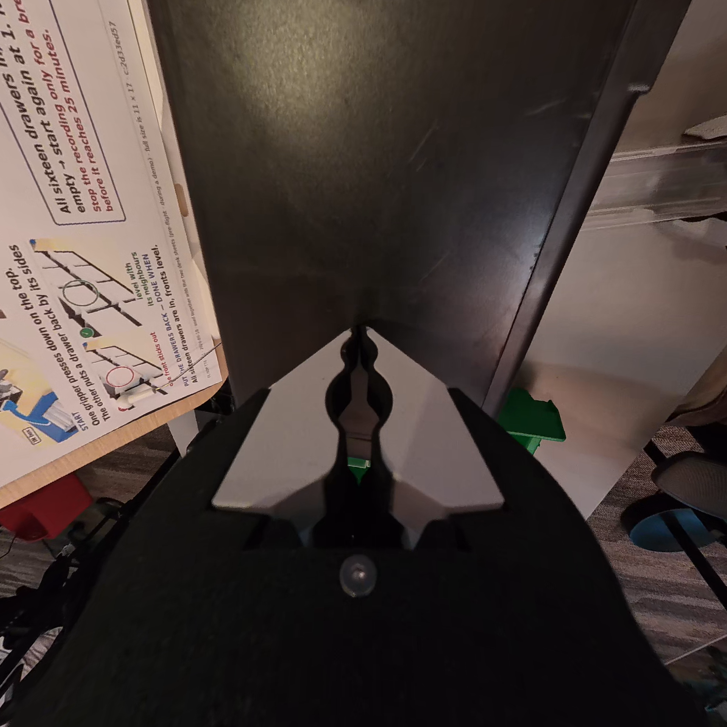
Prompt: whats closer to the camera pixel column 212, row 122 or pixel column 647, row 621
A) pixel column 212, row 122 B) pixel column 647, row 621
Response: A) pixel column 212, row 122

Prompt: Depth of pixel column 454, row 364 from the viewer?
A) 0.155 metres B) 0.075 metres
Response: A) 0.155 metres

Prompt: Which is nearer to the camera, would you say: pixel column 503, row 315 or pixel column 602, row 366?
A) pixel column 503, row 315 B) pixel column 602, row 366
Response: A) pixel column 503, row 315

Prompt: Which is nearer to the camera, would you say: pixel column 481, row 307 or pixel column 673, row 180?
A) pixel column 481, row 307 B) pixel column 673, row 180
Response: A) pixel column 481, row 307

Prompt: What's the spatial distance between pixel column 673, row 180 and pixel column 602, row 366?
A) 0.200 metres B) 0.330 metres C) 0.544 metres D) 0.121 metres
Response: A) 0.200 metres

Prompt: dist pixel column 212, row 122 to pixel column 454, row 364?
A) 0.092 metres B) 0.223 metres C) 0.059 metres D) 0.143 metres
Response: D) 0.143 metres

